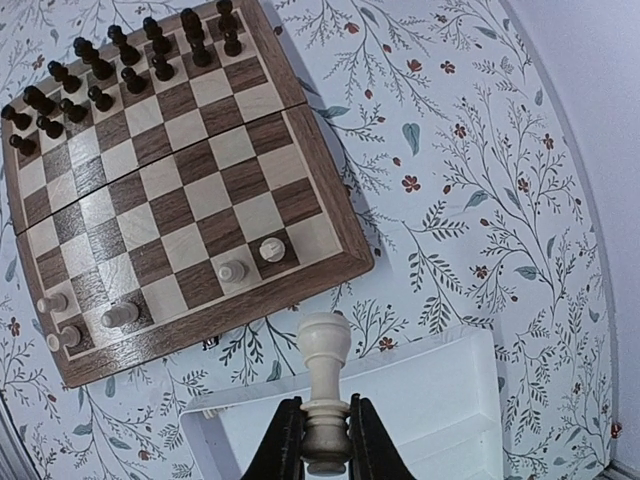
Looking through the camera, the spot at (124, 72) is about 0.219 m away.
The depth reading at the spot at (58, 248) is 0.226 m.
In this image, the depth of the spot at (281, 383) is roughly 0.255 m.
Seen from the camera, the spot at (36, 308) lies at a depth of 0.219 m.
